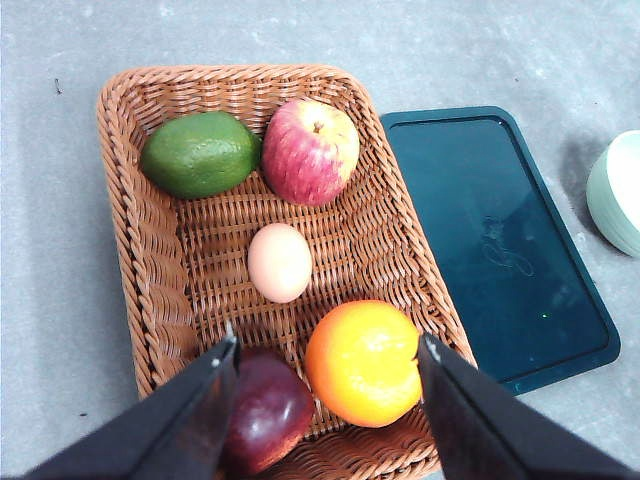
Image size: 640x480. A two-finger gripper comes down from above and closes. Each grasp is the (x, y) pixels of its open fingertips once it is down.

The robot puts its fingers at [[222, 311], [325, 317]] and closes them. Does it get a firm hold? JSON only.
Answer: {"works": false, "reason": "slips"}

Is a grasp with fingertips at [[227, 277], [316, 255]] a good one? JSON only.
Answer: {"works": true}

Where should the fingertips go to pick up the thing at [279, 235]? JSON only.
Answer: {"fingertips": [[231, 272], [317, 269]]}

